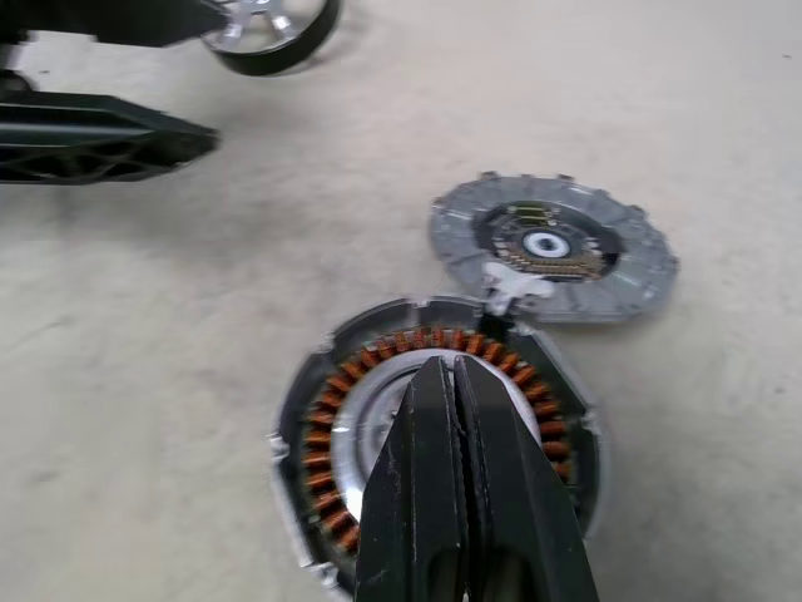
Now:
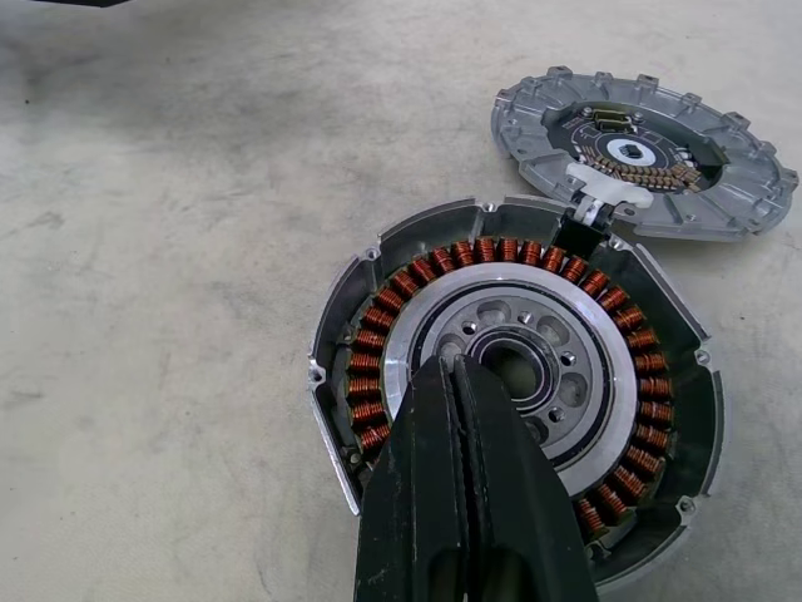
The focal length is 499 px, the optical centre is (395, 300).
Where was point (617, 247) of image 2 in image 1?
[522, 333]
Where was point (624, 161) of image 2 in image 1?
[540, 253]
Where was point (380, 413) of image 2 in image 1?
[330, 480]
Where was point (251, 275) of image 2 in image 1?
[232, 363]
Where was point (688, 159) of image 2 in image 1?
[595, 249]
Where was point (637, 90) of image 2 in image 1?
[555, 189]
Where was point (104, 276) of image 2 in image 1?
[110, 368]
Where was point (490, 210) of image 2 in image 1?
[422, 305]
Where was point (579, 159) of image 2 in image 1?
[500, 256]
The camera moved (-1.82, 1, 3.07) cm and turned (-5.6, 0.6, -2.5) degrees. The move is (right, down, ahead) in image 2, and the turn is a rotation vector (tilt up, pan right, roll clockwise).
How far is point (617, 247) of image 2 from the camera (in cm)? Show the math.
Match in image 1: (522, 333)
Lens distortion: small
With the camera's turn undone = (522, 333) rotated by (5.6, -0.6, 2.5) degrees = (516, 290)
Shift in x = 516 - 617 = -101 px
Pixels from centre = 516 - 395 = 121 px
Depth = (focal length × move right - pixels from centre × move ahead) / shift = (499 × (-1.82) - 121 × 3.07) / (-101) = (-908.18 - 371.47) / (-101) = -1279.65 / (-101) = 12.7 cm
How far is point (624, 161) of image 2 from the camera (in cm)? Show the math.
Match in image 1: (540, 253)
Lens distortion: small
With the camera's turn undone = (540, 253) rotated by (5.6, -0.6, 2.5) degrees = (539, 210)
Shift in x = 539 - 624 = -85 px
Pixels from centre = 539 - 395 = 144 px
Depth = (focal length × move right - pixels from centre × move ahead) / shift = (499 × (-1.82) - 144 × 3.07) / (-85) = (-908.18 - 442.08) / (-85) = -1350.26 / (-85) = 15.9 cm
